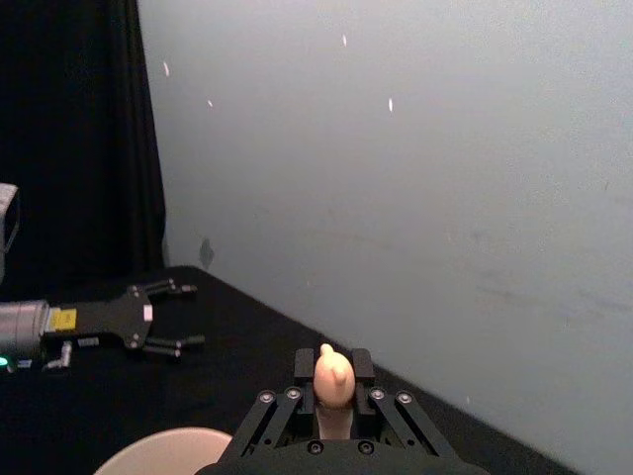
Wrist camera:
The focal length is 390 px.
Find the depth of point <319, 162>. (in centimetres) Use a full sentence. The camera sees point <319, 162> at a depth of 58.9 cm.
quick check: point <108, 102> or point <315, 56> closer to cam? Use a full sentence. In this photo, of point <108, 102> and point <315, 56>, the one closer to the camera is point <315, 56>.
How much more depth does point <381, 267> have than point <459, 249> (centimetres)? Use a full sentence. The additional distance from the camera to point <381, 267>, beyond point <459, 249>, is 8.8 cm.
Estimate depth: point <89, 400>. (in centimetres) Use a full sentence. The estimated depth of point <89, 400> from the camera is 48.1 cm.
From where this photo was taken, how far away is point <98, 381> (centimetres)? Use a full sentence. The camera sees point <98, 381> at a depth of 51.8 cm.
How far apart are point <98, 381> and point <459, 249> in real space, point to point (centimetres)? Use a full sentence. The distance separating point <98, 381> and point <459, 249> is roughly 49.6 cm.
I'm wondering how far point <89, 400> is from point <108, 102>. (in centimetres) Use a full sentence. Point <108, 102> and point <89, 400> sit about 73.5 cm from each other.
